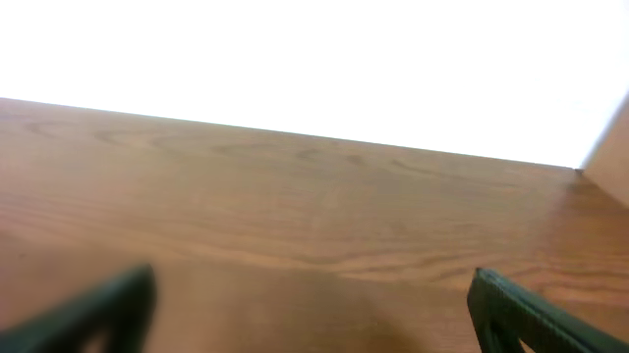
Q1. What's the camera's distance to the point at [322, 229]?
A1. Roughly 382 mm

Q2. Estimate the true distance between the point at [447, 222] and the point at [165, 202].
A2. Roughly 363 mm

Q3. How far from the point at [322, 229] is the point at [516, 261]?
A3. Roughly 231 mm

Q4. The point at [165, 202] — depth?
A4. Roughly 389 mm

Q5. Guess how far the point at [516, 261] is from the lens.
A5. Roughly 372 mm

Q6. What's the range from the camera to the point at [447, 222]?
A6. Roughly 424 mm

